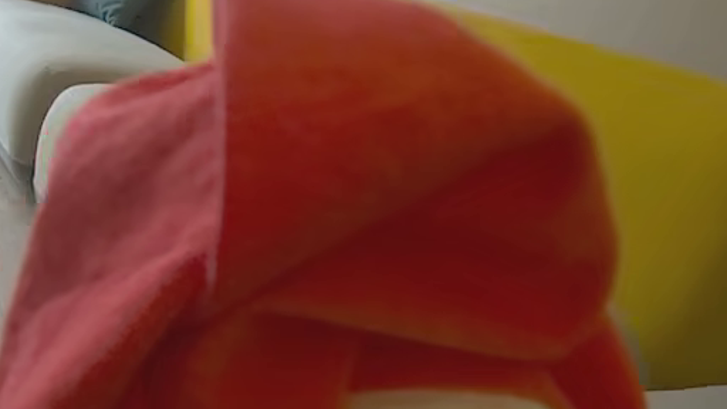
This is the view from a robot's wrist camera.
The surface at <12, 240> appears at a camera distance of 1.34 metres.
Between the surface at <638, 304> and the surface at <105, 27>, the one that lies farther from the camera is the surface at <105, 27>.
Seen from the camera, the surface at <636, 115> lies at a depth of 1.03 metres.
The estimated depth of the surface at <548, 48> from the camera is 1.19 metres.
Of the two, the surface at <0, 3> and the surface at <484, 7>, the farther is the surface at <0, 3>.
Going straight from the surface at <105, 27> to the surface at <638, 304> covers 1.63 metres.
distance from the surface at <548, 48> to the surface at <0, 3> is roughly 1.66 metres
